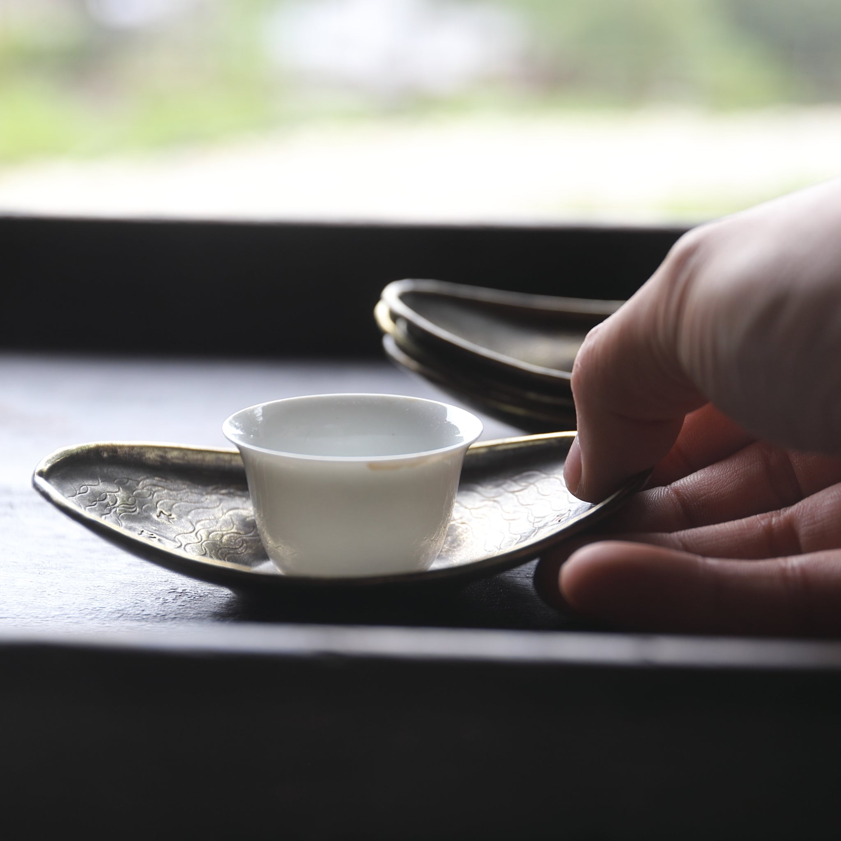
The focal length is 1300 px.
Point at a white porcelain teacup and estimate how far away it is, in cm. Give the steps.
Position in the image: (353, 480)
Edges: (250, 480), (457, 478)
Span in pixels = √((457 − 250)² + (480 − 478)²) = 207 px
Actual span ≈ 4.5 cm
Depth = focal length × actual span / span in pixels = 1300 × 4.5 / 207 = 28.3 cm
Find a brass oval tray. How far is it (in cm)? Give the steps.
Position in the image: (230, 546)
Edges: (33, 483), (638, 487)
Span in pixels = √((638 − 33)² + (487 − 483)²) = 605 px
Actual span ≈ 14.2 cm
Depth = focal length × actual span / span in pixels = 1300 × 14.2 / 605 = 30.5 cm
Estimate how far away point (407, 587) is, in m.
0.25
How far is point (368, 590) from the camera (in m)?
0.25
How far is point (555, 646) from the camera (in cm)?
21.4
